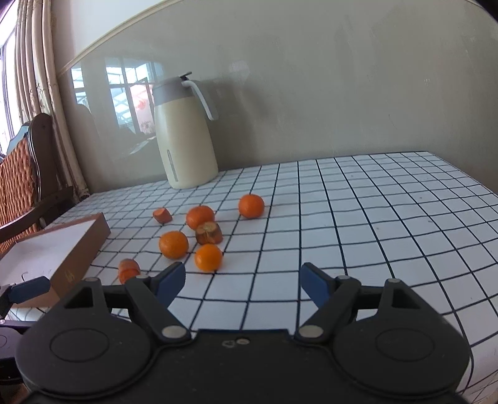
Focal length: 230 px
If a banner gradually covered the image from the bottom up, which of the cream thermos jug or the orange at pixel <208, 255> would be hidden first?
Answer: the orange
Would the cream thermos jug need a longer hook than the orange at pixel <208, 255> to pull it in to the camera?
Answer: yes
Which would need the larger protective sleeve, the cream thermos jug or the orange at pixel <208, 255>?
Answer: the cream thermos jug
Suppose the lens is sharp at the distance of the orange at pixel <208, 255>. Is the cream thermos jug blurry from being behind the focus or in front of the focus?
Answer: behind the focus
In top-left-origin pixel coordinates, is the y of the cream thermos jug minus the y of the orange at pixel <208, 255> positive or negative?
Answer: negative
